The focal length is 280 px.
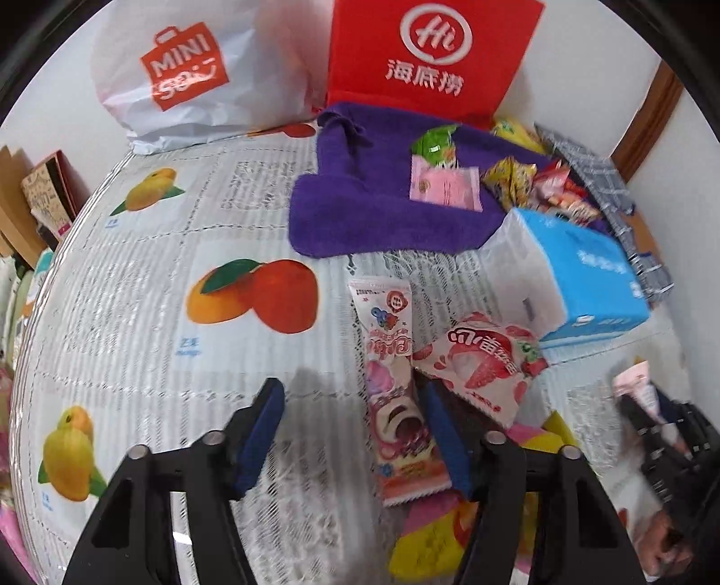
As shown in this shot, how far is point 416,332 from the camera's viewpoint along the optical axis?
0.530 ft

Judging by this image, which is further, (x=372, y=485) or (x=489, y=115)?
(x=489, y=115)

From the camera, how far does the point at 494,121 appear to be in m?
0.306

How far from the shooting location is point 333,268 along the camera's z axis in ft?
0.573

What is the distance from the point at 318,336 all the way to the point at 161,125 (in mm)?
310

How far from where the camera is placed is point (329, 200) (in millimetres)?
159

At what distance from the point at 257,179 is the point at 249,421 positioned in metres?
0.209

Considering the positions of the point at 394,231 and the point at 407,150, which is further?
the point at 407,150

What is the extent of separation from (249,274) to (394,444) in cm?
12.8

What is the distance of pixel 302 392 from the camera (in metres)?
0.134

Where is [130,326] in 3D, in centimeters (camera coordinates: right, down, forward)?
(-14.4, 0.9, 13.4)

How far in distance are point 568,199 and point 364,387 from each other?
10.46 inches

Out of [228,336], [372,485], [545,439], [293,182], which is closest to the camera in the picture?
[545,439]

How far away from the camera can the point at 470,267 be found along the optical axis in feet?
0.634

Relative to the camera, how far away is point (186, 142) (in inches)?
9.36

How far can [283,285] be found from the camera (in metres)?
0.164

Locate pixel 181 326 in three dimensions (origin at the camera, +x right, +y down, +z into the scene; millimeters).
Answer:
(-102, 8, 140)

